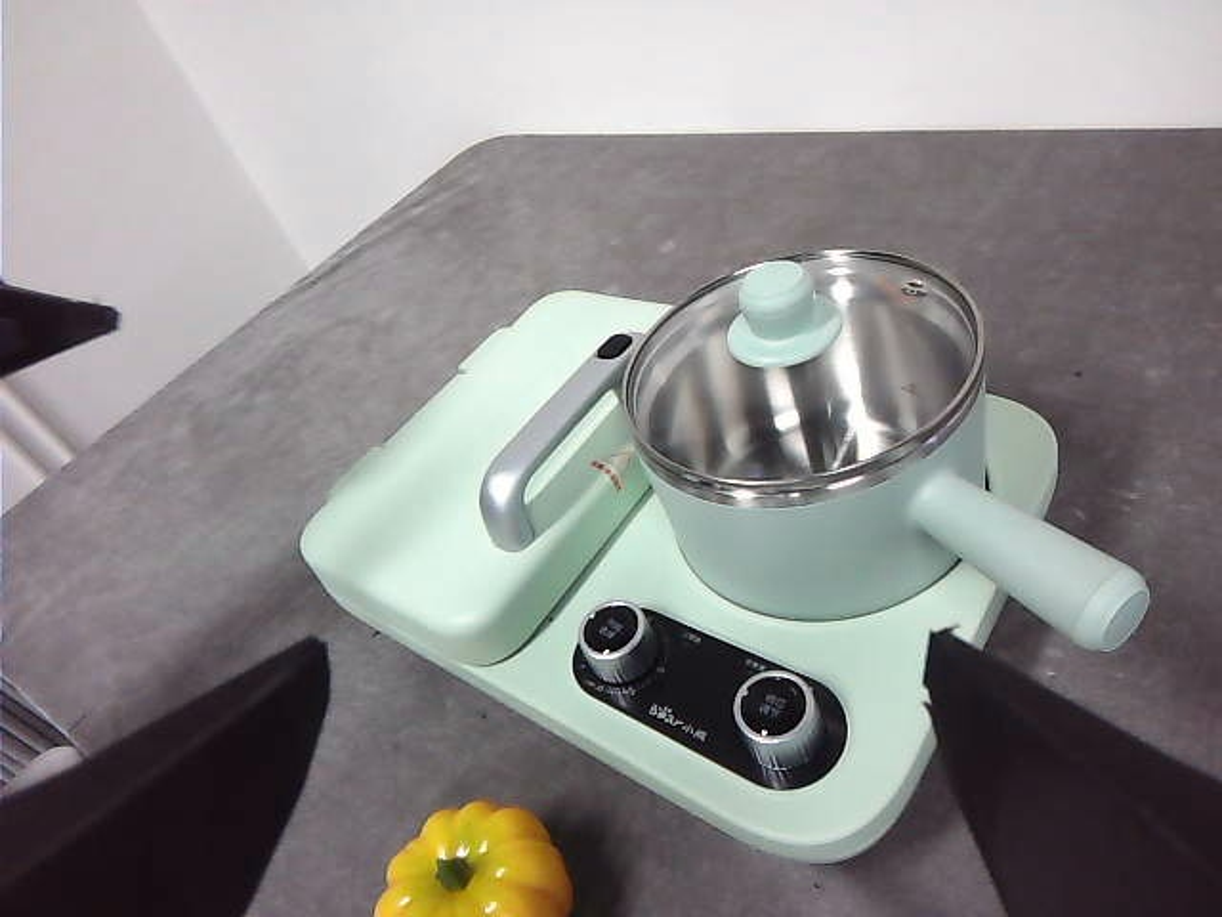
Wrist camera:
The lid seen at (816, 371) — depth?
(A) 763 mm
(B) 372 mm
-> (B) 372 mm
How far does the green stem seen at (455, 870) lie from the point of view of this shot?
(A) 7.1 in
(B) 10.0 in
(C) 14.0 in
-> (C) 14.0 in
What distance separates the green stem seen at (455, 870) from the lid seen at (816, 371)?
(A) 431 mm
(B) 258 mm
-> (B) 258 mm
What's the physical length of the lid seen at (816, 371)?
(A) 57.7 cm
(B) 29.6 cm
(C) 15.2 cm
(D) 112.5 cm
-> (C) 15.2 cm
